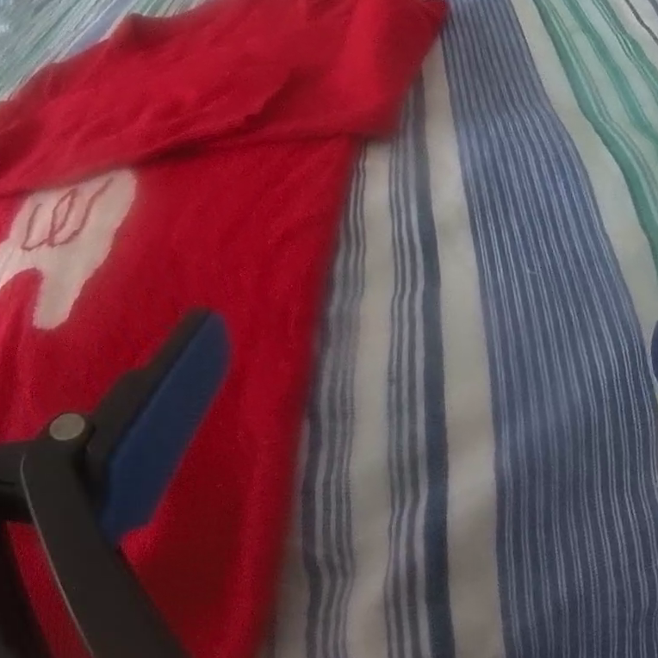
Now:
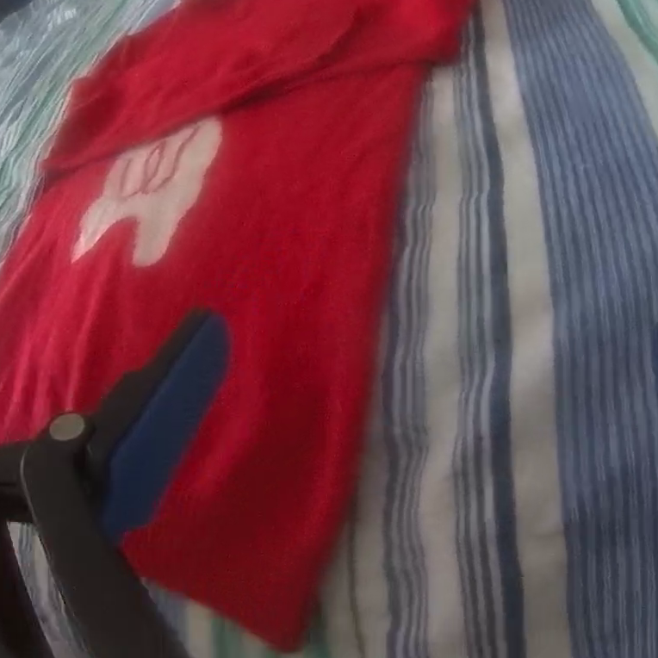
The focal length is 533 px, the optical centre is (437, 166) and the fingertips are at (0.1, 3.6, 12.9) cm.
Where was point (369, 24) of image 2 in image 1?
[303, 87]
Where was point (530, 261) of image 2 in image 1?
[468, 377]
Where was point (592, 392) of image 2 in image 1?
[537, 523]
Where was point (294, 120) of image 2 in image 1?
[216, 186]
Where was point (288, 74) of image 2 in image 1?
[213, 132]
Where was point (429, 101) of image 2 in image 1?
[361, 181]
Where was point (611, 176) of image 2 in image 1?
[561, 282]
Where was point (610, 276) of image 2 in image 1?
[558, 397]
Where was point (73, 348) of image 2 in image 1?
out of view
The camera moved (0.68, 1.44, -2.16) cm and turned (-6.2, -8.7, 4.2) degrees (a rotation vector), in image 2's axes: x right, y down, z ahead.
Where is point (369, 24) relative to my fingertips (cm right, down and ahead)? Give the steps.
Match in image 1: (303, 87)
Lens distortion: too large to triangulate
Estimated depth ≈ 33.1 cm
Right of the camera ≈ -4.4 cm
Down from the camera ≈ -9.1 cm
Offset = (right, down, depth) − fingertips = (-4.4, -9.1, 33.1) − (0.1, 3.6, 12.9) = (-4.5, -12.7, 20.2) cm
Is that point where the fingertips would close? no
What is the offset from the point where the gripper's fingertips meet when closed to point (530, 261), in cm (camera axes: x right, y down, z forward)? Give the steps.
Match in image 1: (468, 377)
Lens distortion: too large to triangulate
Estimated depth ≈ 19.3 cm
Right of the camera = (x − centre x) × depth / focal length = (530 − 437) × 19.3 / 533 = 3.4 cm
Down from the camera = (y − centre y) × depth / focal length = (261 − 166) × 19.3 / 533 = 3.4 cm
Offset = (right, down, depth) − fingertips = (3.4, 3.4, 19.3) − (0.1, 3.6, 12.9) = (3.3, -0.2, 6.4) cm
Is that point where the fingertips would close? no
